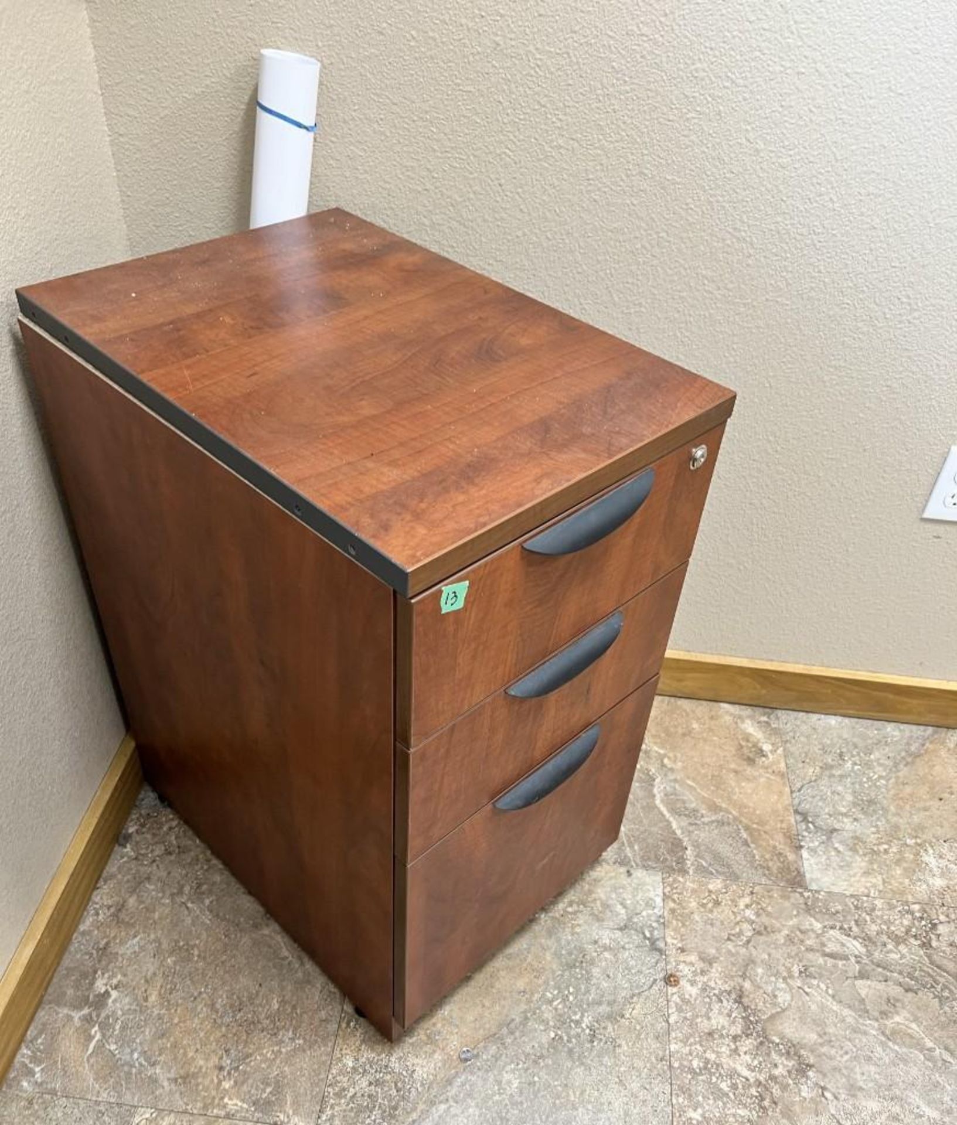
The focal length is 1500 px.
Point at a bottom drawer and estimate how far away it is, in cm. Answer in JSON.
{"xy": [514, 856], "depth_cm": 169.5}
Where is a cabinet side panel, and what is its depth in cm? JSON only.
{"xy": [242, 667], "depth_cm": 157.4}
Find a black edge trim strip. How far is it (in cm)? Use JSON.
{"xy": [222, 451], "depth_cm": 138.8}
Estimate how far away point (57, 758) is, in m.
1.83
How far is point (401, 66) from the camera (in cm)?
170.1
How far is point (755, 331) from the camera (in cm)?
186.1
